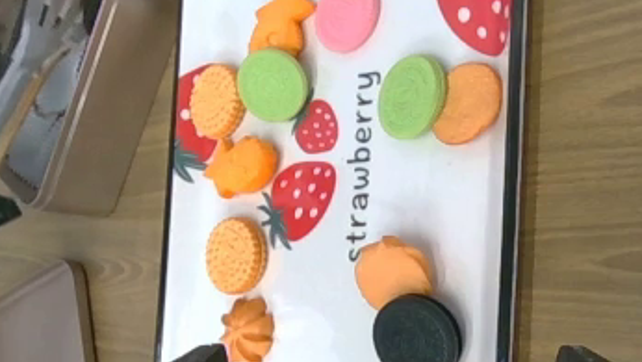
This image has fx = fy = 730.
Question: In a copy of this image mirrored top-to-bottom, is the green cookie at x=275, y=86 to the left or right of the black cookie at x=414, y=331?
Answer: left

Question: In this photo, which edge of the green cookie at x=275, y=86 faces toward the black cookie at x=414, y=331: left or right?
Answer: right

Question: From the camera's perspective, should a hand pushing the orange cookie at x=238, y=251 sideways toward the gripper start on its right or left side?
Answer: left

